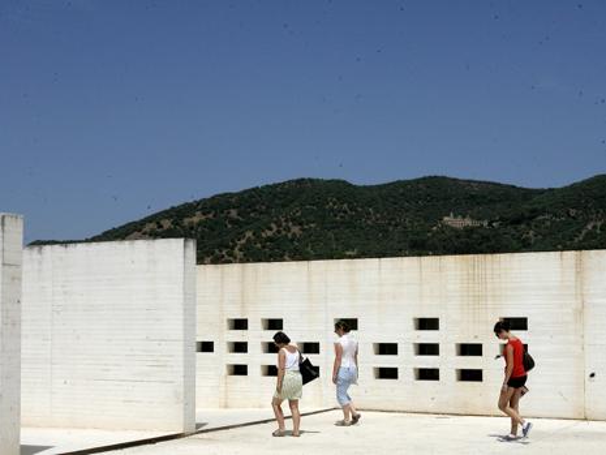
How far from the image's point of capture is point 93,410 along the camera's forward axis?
14237 millimetres

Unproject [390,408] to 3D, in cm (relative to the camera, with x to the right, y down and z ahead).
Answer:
(140, 291, 1678)

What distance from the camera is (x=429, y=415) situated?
1623 cm

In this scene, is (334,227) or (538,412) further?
(334,227)

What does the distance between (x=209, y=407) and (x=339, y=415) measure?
3.24 m

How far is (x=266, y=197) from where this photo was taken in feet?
210

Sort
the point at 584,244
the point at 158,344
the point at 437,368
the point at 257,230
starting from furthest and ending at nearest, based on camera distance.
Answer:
the point at 257,230 > the point at 584,244 > the point at 437,368 > the point at 158,344

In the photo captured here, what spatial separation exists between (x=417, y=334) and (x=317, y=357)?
1.87 m

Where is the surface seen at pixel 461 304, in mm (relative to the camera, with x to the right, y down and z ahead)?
(2476, 1198, 16236)

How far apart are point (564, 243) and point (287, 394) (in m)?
36.5

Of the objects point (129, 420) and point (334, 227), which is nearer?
point (129, 420)

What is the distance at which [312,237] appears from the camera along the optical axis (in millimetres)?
55413

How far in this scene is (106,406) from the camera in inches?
556

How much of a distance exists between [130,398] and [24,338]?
2.14 m

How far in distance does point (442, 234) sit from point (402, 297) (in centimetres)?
3897

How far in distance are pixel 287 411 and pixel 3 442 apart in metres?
6.76

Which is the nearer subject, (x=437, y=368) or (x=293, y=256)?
(x=437, y=368)

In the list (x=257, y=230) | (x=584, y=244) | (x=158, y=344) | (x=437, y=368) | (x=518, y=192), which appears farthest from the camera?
(x=518, y=192)

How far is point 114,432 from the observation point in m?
13.8

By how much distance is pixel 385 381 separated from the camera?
16.8 metres

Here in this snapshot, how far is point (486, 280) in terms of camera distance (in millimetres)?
16055

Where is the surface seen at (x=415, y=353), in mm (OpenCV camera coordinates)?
(1784, 2012, 16614)

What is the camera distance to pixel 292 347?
13149 mm
